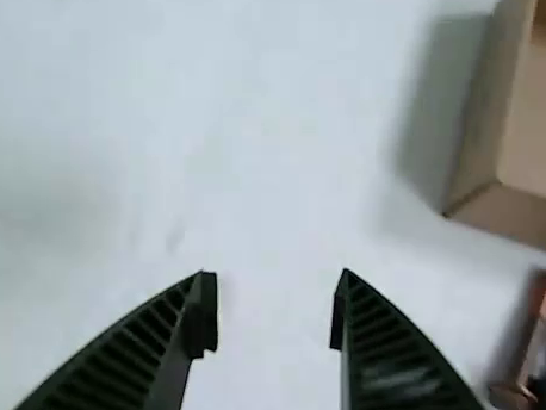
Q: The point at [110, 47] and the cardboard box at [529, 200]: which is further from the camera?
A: The point at [110, 47]
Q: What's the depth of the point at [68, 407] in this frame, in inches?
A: 3.4 in
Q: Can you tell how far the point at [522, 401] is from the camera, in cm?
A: 23.4 cm
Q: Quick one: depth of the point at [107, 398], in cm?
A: 8.9 cm
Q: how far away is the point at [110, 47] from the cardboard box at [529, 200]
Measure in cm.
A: 22.3 cm
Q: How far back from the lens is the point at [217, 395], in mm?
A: 231 mm
